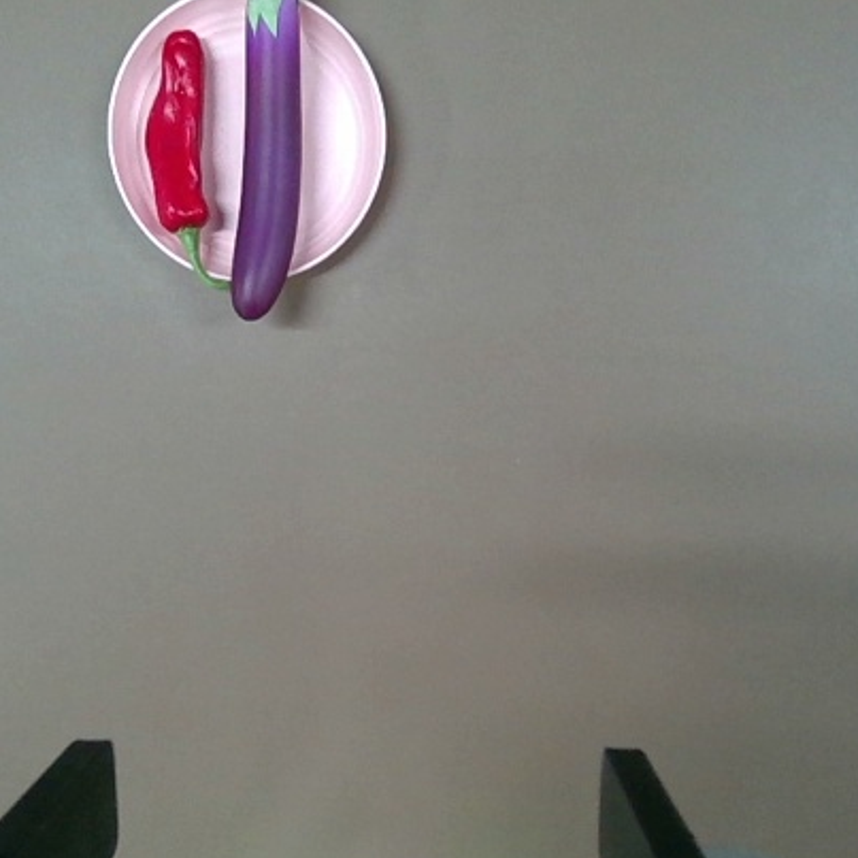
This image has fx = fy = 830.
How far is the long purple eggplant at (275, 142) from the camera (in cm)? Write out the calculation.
Real span ~ 3.7 cm
Opposite edges: (246, 141), (301, 144)
Apparent span = sqrt((301 - 246)**2 + (144 - 141)**2) = 55 px
Distance from the camera = focal length * real span / apparent span = 830 * 3.7 / 55 = 55.8 cm
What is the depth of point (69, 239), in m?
0.62
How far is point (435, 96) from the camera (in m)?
0.59
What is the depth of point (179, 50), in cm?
55.8
